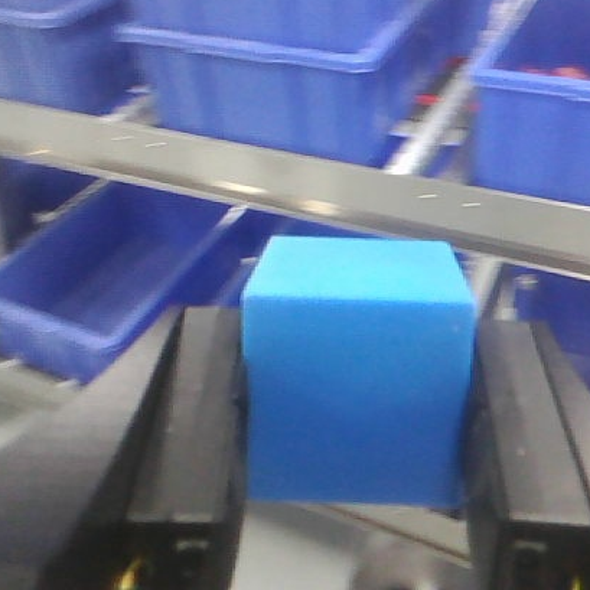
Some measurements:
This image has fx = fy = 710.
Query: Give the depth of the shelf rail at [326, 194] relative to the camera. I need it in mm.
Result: 970 mm.
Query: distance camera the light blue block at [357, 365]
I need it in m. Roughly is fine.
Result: 0.10 m.
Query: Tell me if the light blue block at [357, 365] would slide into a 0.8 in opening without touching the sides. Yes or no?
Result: No.
